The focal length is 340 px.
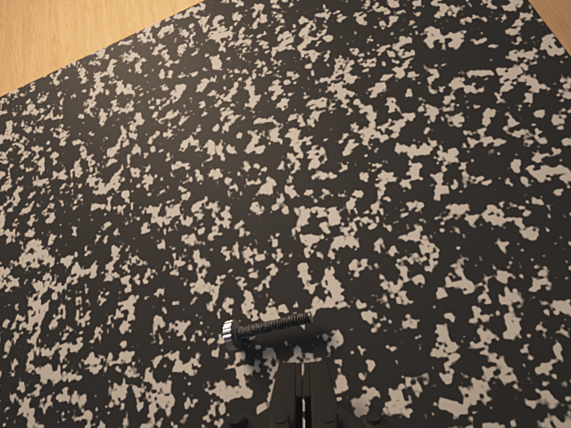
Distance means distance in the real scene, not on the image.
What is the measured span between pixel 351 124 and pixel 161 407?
0.186 meters

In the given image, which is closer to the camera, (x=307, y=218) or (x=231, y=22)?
(x=307, y=218)

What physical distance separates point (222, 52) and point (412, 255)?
0.188 meters

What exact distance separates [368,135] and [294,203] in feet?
0.189

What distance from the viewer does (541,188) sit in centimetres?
16.3

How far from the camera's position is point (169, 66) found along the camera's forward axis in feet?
0.836

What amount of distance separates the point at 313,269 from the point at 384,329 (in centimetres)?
4.5

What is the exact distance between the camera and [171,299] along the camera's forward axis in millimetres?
200

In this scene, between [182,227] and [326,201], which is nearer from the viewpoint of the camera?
[326,201]

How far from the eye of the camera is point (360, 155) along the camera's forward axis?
0.636ft

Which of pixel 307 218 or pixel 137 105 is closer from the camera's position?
pixel 307 218

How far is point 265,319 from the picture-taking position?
0.182 meters

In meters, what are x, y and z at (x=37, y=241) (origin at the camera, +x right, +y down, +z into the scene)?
(-0.167, 0.018, 0.240)

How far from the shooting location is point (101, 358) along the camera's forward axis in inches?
7.91

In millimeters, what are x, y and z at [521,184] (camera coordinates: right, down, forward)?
(117, -15, 166)

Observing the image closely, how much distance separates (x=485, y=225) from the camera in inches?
6.51

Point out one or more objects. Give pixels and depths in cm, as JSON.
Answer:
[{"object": "bolt", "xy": [237, 333], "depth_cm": 17.4}]

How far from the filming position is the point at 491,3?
0.200m
